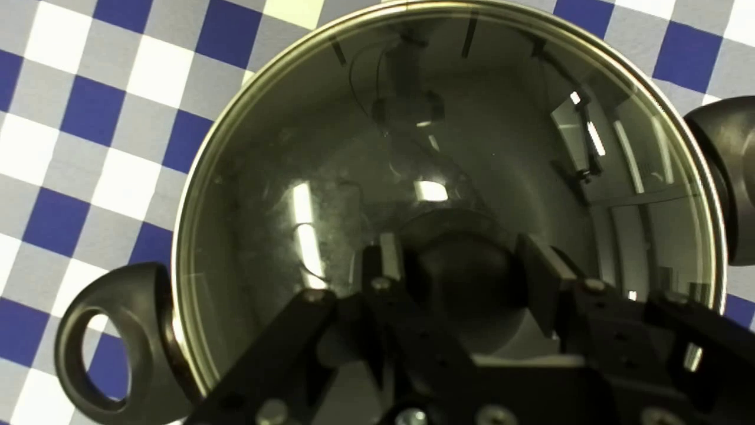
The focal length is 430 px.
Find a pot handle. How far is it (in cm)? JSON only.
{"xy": [127, 296], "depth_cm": 22.6}
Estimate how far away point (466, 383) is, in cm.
8.1
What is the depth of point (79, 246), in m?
0.33
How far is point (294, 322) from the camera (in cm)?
10.7
